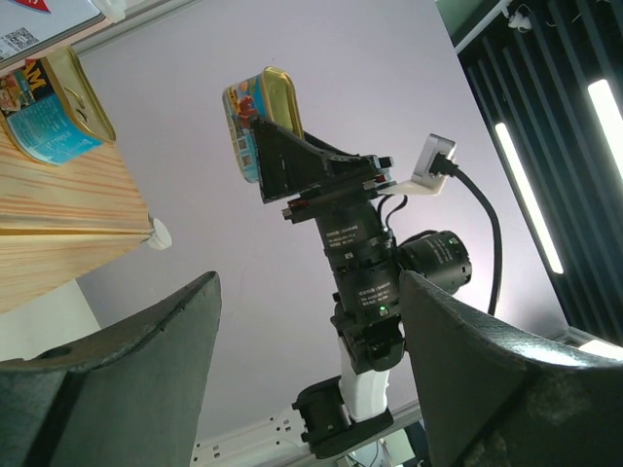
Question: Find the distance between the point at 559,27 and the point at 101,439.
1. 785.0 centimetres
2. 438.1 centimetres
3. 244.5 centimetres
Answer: 3

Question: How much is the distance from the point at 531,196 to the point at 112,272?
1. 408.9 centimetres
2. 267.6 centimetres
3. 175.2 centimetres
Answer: 2

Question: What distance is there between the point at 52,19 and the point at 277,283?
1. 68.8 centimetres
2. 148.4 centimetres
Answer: 1

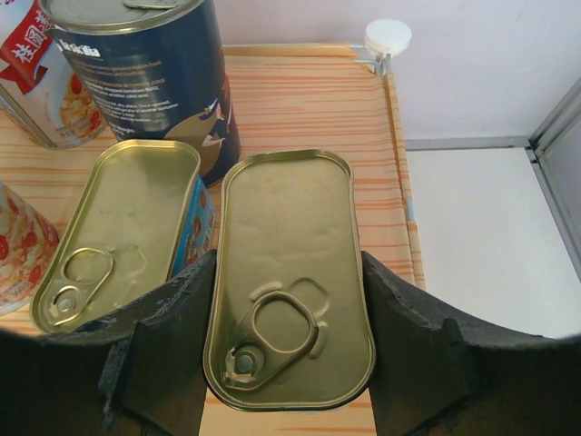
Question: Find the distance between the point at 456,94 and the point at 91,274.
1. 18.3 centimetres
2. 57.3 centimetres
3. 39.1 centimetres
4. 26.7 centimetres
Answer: 2

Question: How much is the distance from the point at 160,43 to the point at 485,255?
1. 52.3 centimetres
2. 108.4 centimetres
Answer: 1

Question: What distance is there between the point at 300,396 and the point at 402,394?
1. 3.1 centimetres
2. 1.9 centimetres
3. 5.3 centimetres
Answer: 1

